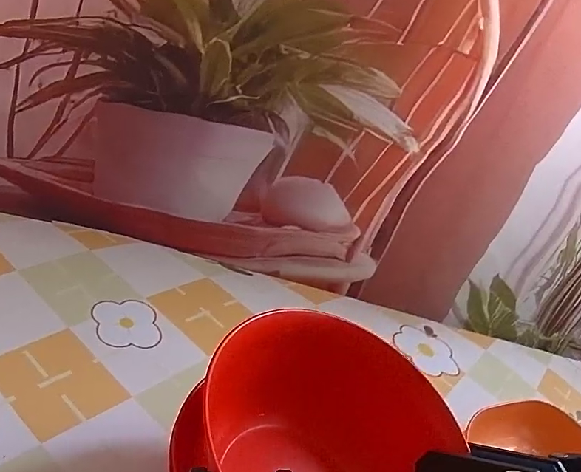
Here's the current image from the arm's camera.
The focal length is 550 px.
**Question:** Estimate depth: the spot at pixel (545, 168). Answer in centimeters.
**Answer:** About 51.6 centimeters.

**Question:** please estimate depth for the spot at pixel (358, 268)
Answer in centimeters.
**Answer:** Estimated at 54.0 centimeters.

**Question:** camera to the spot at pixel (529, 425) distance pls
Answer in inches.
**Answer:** 13.5 inches or so.

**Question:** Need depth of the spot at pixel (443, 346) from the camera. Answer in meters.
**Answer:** Around 0.418 meters.

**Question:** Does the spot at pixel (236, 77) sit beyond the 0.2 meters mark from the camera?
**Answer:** Yes.

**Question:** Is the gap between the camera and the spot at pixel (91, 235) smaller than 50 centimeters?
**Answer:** Yes.

